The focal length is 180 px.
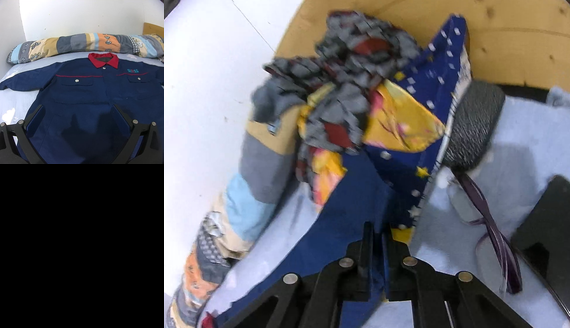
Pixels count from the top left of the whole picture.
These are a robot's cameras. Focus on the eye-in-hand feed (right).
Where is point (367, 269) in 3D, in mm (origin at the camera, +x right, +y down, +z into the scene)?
(0, 49, 73)

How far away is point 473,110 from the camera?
0.181 metres

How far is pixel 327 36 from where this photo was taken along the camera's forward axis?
292 mm

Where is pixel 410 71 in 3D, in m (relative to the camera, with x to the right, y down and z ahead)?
(0.057, -0.126, 0.217)

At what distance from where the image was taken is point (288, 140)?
0.331m

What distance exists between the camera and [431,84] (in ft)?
0.651

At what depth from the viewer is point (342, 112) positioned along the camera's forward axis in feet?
0.713

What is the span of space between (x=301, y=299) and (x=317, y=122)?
0.226 metres

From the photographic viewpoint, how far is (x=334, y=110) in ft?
0.745

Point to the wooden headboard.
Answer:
[428, 15]

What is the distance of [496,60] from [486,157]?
177 mm

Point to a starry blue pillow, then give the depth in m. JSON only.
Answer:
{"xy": [428, 97], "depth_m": 0.192}

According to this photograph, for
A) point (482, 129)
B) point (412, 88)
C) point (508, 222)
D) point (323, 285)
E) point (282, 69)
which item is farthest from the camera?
point (282, 69)

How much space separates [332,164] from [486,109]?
0.203 m

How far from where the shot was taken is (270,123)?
31.7 centimetres

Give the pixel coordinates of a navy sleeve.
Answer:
(340, 213)

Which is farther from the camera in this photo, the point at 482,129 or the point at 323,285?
the point at 482,129

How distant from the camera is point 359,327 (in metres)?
0.129

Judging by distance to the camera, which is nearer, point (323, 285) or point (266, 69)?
point (323, 285)

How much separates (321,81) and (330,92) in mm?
85
